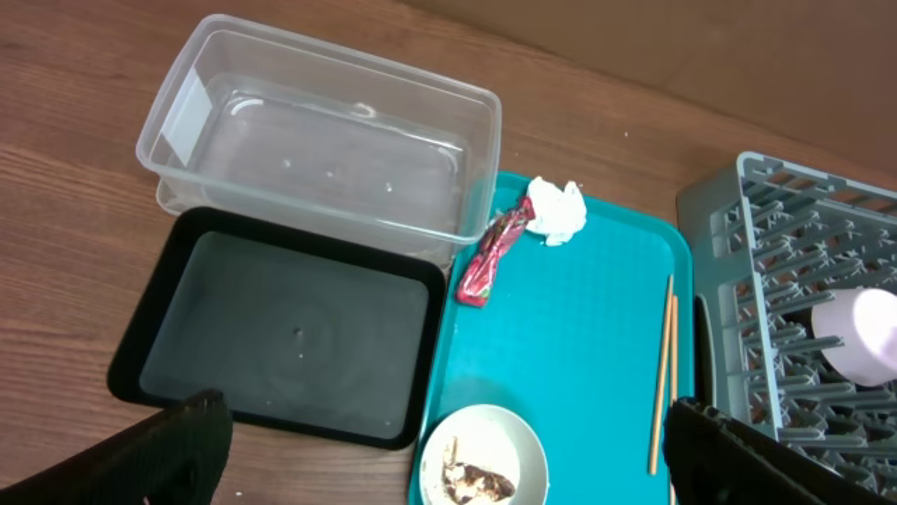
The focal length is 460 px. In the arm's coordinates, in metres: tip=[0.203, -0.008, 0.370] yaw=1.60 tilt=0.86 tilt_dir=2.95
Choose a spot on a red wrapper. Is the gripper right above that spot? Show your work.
Red wrapper: at (478, 281)
Where the gripper would land: (348, 429)
Gap right in the picture ≈ 0.126 m
Gap up in the picture ≈ 0.153 m
Picture right, in the arm's axes = (cos(yaw), sin(yaw)) = (cos(1.60), sin(1.60)) = (-0.029, 1.000)
Picture up, in the arm's axes = (-sin(yaw), cos(yaw)) = (-1.000, -0.029)
Move = gap right × picture right + gap up × picture up = 0.126 × (-0.029, 1.000) + 0.153 × (-1.000, -0.029) = (-0.157, 0.122) m
New position = tip + move = (0.203, -0.008) + (-0.157, 0.122) = (0.046, 0.114) m
Distance to move = √((-0.157)² + 0.122²) = 0.199 m
Lined up (within 0.02 m)? 0.199 ≥ 0.02, so no
